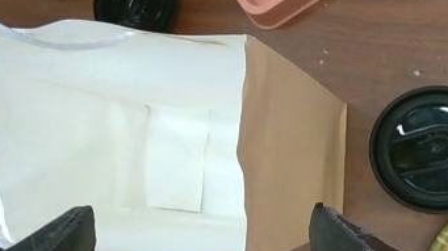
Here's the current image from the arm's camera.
Need the left-right offset of the coffee wrt the fingertips. Give it in m. Return JSON. Use signs: + is right.

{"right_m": 0.157}

Moving forward 0.1 m along where it's aimed, does the hand stay short of the coffee? Return JSON.

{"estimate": true}

